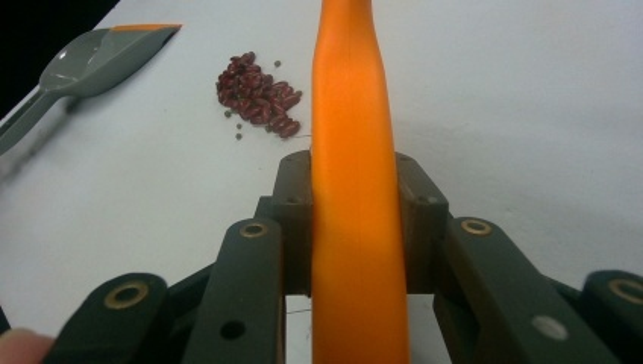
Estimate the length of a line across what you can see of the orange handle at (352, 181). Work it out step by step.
True span ≈ 2.1 cm
Opposite edges: (313, 182), (396, 181)
Span in the image = √((396 − 313)² + (182 − 181)²) = 83 px
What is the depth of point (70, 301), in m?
0.23
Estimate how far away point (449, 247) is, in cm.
7.2
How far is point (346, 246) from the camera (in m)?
0.08
